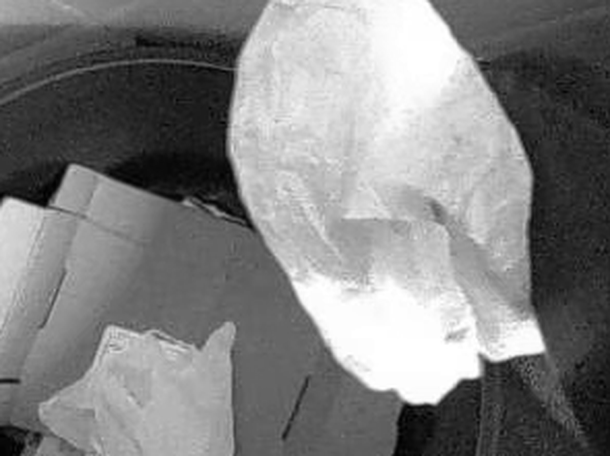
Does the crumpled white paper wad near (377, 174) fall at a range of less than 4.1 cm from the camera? no
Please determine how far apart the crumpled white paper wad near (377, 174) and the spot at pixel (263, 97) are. 1.6 cm
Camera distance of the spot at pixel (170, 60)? 35.0 cm
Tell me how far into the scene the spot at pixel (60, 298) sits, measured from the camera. 42.8 cm
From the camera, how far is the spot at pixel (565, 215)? 8.4 cm
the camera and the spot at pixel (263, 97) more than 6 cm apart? yes
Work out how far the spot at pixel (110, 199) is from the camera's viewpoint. 42.8 cm
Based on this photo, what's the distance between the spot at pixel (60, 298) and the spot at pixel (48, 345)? 2.6 cm
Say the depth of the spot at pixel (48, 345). 42.9 cm
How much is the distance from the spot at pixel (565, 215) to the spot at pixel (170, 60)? 28.7 cm
